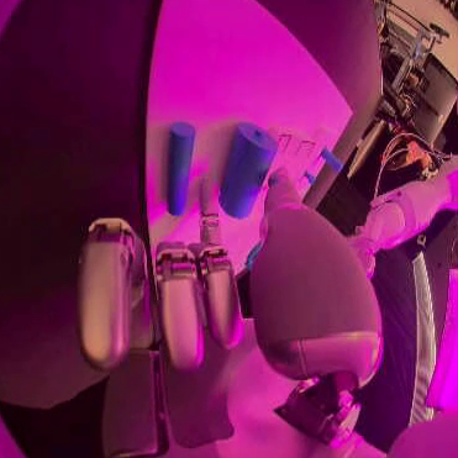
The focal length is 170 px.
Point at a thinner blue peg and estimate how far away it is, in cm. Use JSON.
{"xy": [179, 168], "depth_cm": 8.9}
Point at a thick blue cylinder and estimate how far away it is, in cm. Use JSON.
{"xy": [247, 170], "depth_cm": 11.5}
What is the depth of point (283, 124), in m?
0.16
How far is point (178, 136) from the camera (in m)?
0.08
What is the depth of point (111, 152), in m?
0.07
